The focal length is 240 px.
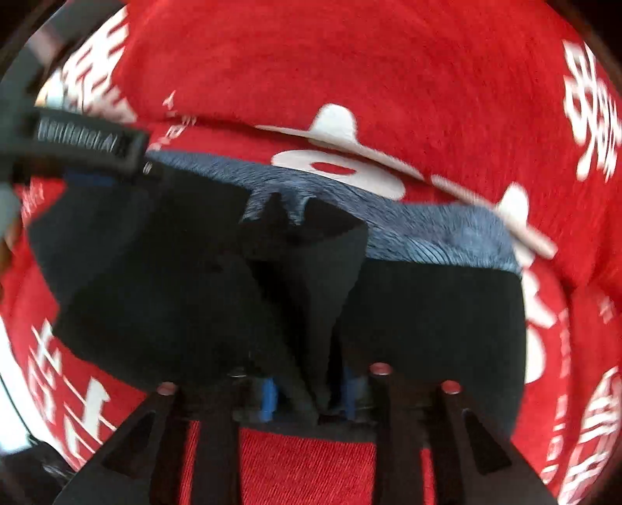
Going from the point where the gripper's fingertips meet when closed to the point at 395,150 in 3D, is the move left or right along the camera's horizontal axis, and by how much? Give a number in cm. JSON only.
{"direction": "right", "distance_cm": 7.6}

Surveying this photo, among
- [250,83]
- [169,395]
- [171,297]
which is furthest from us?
[250,83]

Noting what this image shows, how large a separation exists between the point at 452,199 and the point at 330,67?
170 millimetres

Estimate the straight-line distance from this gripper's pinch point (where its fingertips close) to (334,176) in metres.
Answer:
0.15

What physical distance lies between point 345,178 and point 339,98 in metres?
0.08

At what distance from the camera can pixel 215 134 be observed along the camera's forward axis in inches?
9.54

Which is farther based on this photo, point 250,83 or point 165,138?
point 165,138

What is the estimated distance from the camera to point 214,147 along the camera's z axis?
231mm

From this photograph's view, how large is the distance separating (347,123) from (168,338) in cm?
21.5

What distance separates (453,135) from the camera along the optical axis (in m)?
0.15

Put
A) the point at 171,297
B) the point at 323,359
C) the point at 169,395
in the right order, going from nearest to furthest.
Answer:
the point at 169,395 → the point at 323,359 → the point at 171,297

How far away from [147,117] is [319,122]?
32.9 cm

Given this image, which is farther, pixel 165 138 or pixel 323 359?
pixel 165 138

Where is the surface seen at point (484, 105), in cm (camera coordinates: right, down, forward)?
(15.1, -13.4, 12.7)

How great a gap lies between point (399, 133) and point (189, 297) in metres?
0.20

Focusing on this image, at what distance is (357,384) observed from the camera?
7.1 cm

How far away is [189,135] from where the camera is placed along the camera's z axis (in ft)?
0.81

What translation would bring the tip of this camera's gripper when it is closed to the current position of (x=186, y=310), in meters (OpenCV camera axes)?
(-0.074, -0.008, 0.005)

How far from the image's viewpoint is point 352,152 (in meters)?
0.21

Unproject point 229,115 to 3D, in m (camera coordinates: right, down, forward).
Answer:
(-0.086, -0.169, 0.227)

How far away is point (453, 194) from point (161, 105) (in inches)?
15.77

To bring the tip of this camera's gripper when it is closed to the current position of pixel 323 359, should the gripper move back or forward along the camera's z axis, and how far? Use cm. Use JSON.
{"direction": "back", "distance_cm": 3.7}

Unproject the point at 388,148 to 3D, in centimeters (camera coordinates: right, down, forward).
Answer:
(7.2, -10.0, 18.4)

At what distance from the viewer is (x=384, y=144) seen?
0.599 feet

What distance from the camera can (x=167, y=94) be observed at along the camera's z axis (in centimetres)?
23.1

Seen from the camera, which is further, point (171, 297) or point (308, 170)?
point (308, 170)

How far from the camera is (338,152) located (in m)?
0.23
